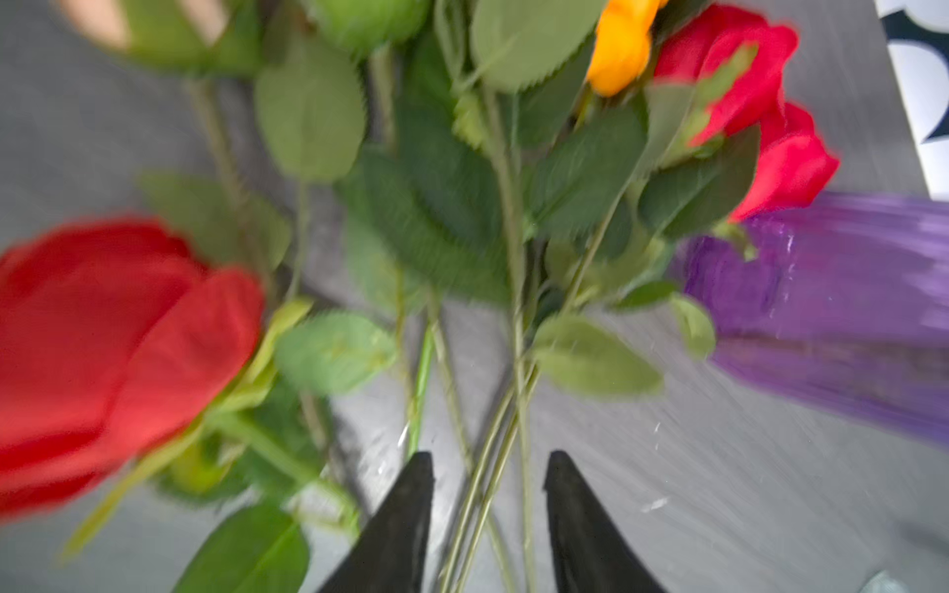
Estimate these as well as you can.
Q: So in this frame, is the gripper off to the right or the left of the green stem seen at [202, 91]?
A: right
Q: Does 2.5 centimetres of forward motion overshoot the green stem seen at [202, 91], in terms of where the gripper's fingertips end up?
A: no
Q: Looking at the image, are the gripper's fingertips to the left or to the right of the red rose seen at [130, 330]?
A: right
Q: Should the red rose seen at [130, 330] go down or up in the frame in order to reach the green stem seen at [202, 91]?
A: up
